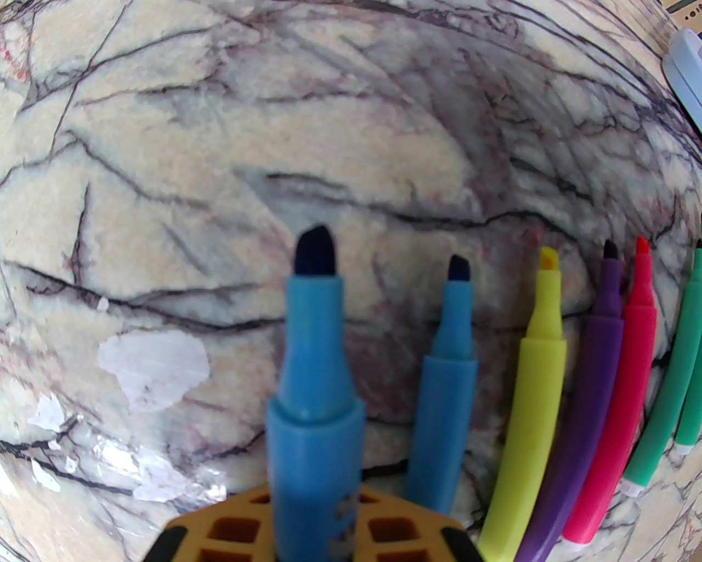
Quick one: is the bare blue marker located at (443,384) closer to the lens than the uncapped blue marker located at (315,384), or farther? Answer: Farther.
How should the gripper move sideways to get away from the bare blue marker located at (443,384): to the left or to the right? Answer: Left.
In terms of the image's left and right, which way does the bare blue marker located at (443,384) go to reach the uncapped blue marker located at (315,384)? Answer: Left.
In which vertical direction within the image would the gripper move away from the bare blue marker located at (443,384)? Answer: Down.
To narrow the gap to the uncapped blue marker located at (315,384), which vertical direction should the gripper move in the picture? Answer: Up.
